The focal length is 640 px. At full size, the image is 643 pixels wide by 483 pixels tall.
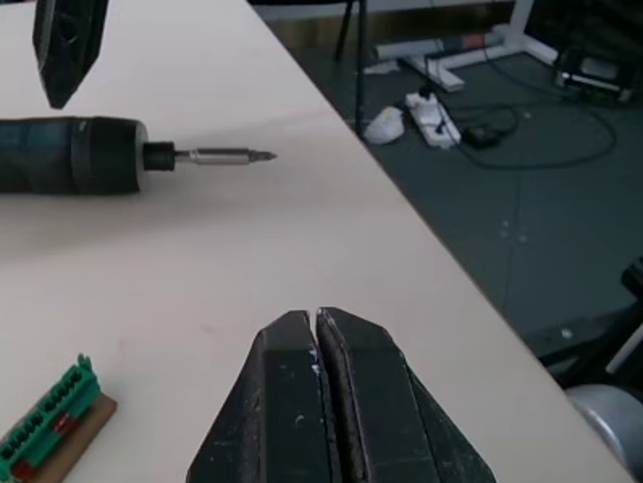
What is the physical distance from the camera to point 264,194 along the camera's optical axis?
30.8cm

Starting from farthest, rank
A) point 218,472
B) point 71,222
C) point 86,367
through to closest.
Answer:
point 71,222, point 86,367, point 218,472

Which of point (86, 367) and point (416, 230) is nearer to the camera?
point (86, 367)

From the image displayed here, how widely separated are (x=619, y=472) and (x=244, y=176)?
0.664 ft

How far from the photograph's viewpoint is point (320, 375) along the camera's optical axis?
0.074 meters

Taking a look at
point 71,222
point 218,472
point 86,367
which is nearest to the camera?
point 218,472

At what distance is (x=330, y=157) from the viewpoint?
0.336 meters

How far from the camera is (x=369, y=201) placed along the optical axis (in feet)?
1.022

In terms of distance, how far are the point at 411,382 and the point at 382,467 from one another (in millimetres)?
15

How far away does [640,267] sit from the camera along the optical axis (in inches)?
19.97

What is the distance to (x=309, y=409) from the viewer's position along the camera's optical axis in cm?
6.8

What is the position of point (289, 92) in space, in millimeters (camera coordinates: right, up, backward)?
(-19, 88, -385)

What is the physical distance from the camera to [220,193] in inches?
12.07

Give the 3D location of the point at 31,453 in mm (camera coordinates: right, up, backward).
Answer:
(-91, -66, -187)

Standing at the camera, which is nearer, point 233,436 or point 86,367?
point 233,436

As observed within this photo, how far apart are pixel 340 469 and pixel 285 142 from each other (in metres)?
0.291

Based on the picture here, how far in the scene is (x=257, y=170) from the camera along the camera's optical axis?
1.057 feet

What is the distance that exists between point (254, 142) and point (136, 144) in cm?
7.4

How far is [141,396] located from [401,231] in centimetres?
14.0

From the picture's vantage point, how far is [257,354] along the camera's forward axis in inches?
3.04

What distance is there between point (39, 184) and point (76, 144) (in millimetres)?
29

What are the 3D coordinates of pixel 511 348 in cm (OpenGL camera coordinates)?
(7.2, -4.1, -25.1)
